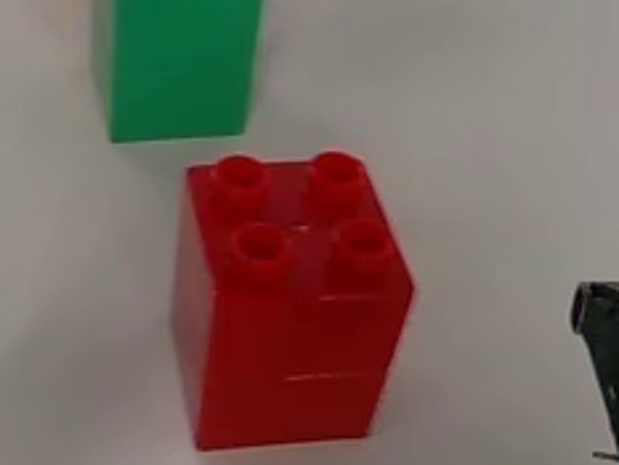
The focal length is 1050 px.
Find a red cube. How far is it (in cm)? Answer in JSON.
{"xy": [293, 296], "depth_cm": 15.3}
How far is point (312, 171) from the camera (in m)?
0.166
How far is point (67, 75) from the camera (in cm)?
24.9
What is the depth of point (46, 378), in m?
0.187
